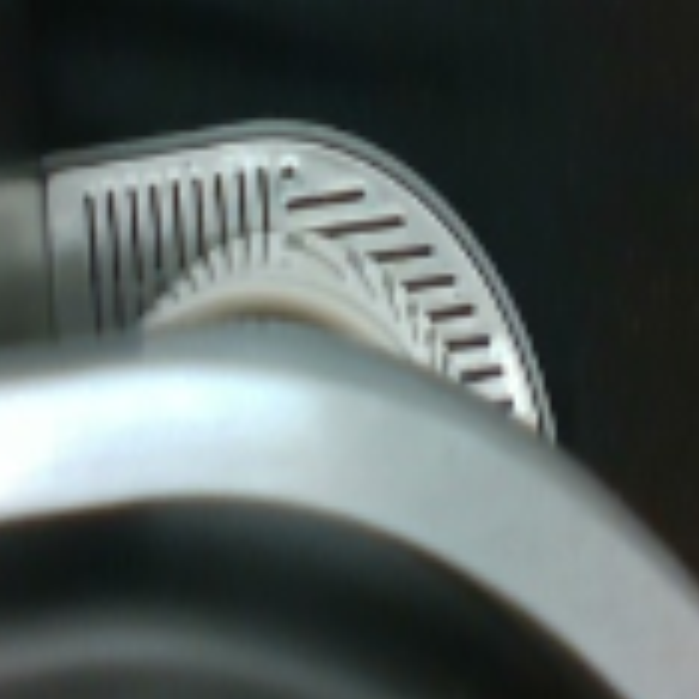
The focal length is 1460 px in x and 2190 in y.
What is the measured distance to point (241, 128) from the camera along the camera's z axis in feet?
1.237

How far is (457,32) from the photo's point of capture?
0.397 meters

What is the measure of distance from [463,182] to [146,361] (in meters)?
0.289

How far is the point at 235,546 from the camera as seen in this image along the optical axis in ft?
0.380

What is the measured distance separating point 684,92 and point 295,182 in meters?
0.108

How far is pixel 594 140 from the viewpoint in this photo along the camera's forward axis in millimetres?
399

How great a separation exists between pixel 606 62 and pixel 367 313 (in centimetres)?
8.4

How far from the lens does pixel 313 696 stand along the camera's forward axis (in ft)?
0.344

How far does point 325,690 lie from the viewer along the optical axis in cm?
10.6

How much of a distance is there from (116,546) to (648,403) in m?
0.304

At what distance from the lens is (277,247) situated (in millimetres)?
375

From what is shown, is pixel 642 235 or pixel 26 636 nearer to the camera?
pixel 26 636

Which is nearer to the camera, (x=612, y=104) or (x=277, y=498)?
(x=277, y=498)

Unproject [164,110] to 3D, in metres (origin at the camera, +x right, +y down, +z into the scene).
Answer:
(-0.050, -0.043, 0.394)

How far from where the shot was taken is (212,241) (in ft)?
1.238

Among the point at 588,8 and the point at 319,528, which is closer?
the point at 319,528

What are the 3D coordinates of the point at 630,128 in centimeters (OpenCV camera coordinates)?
(7.6, -4.0, 39.9)

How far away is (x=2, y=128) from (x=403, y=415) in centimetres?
24.9

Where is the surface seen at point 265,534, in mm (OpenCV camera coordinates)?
(-7, 10, 116)

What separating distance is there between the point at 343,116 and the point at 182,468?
0.289 m

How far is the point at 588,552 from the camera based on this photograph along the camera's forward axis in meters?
0.113
